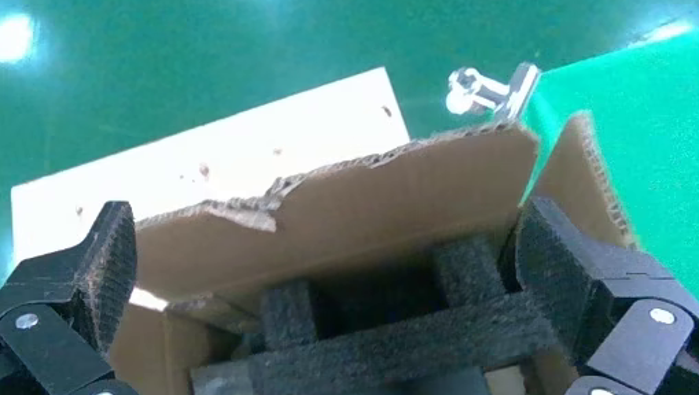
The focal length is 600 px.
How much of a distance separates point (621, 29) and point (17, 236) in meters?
0.555

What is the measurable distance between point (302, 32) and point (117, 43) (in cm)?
18.6

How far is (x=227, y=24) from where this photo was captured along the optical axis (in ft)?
1.830

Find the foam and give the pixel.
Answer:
[390,351]

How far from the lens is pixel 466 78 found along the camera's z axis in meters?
0.509

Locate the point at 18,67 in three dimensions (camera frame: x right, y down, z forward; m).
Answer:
(-0.337, -0.132, 0.573)

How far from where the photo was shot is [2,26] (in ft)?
1.930

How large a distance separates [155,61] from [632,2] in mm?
422

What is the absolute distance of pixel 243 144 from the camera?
0.518 meters

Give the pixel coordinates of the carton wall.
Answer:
[390, 206]

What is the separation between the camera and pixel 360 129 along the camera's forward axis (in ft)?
1.671

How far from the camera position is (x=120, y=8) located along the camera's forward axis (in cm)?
57.7

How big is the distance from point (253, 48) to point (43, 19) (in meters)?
0.234

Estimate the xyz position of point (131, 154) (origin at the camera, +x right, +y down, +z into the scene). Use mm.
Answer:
(-200, -40, 528)

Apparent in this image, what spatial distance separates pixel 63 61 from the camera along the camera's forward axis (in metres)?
0.569

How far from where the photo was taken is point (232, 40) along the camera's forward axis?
0.552 meters
